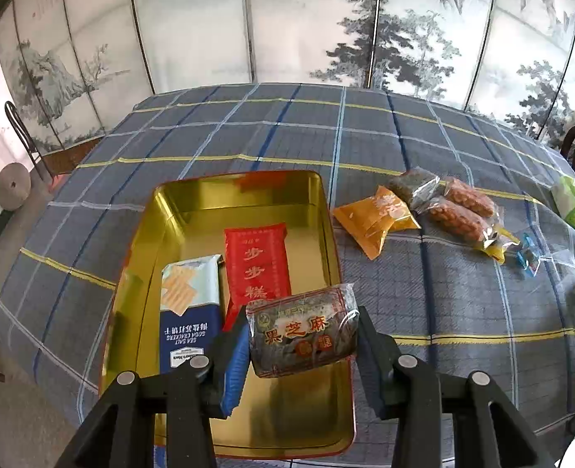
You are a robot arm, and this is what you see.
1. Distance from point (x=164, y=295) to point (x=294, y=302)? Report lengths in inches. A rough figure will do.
6 inches
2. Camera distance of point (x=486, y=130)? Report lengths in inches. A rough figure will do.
17 inches
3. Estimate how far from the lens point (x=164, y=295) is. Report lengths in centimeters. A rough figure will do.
20 centimeters
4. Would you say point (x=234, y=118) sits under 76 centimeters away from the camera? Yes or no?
yes
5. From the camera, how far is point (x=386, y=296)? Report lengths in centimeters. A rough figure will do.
21 centimeters
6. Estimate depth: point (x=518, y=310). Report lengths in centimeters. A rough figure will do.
18 centimeters
